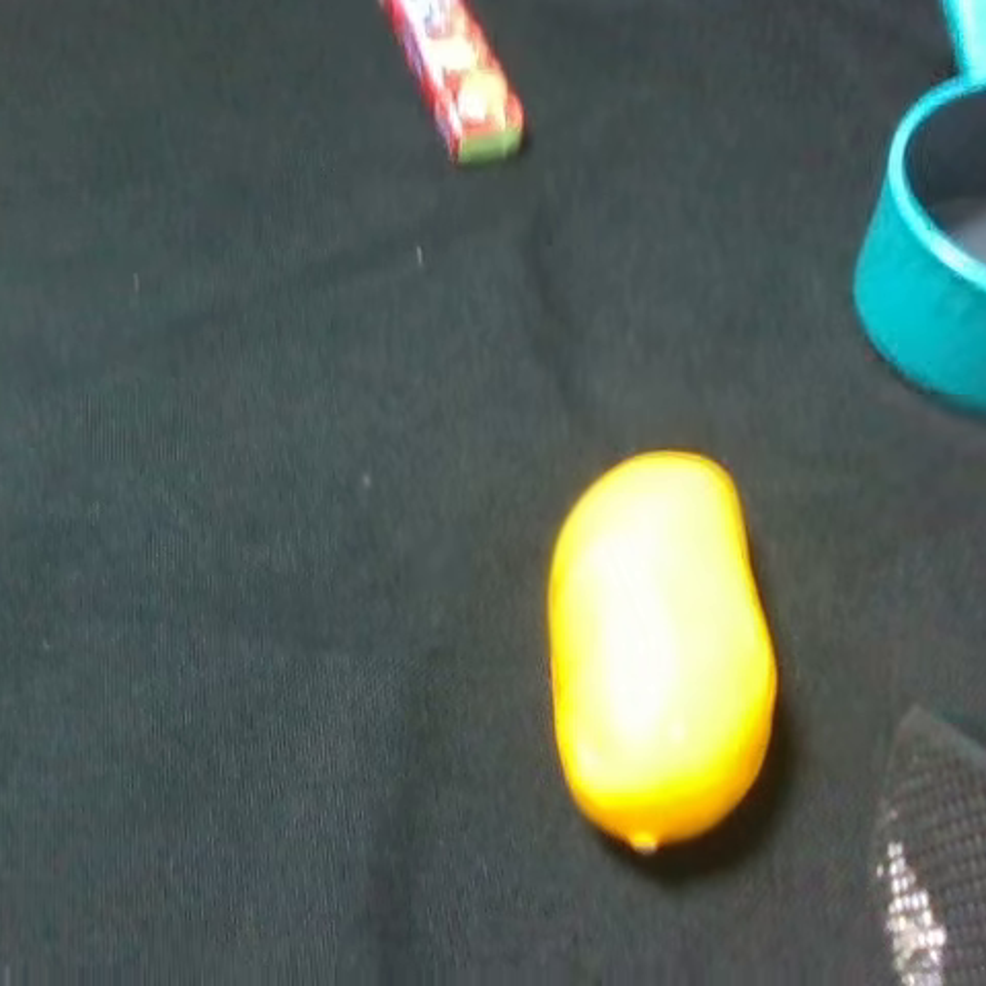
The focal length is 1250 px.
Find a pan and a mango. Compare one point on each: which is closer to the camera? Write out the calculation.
Pan: at (935, 270), depth ≈ 39.3 cm
Mango: at (662, 648), depth ≈ 33.2 cm
Compare the depths: 33.2 < 39.3
Closer to the camera: mango
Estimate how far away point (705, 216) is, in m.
0.477
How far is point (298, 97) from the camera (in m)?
0.523
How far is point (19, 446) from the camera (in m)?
0.435
